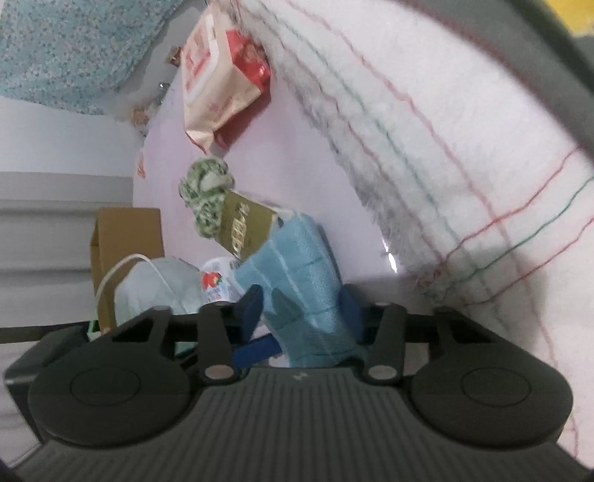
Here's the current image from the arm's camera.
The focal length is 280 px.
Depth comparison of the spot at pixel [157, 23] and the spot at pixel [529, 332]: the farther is the spot at pixel [157, 23].
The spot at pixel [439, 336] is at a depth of 70 mm.
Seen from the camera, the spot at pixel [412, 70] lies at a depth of 111 mm.
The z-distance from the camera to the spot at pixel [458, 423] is 39 mm.
